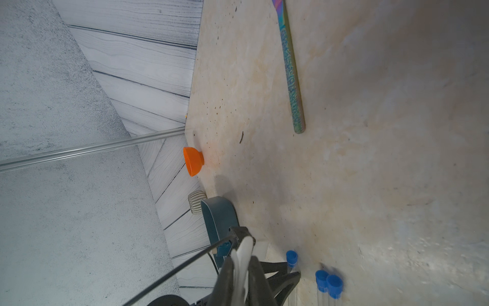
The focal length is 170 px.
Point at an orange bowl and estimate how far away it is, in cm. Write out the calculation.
Position in the image: (194, 157)
Edge pixels: (191, 147), (197, 173)
Size in pixels = √((197 − 191)² + (173 − 147)²) = 27 px
Real size ≈ 9.2 cm
Depth = focal length × real size ÷ size in pixels = 170 × 9.2 ÷ 27 = 57.9 cm
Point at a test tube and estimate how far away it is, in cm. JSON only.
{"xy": [321, 274], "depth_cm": 21.3}
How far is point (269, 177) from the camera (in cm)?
27.9
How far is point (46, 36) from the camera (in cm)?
34.0
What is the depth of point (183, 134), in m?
0.877
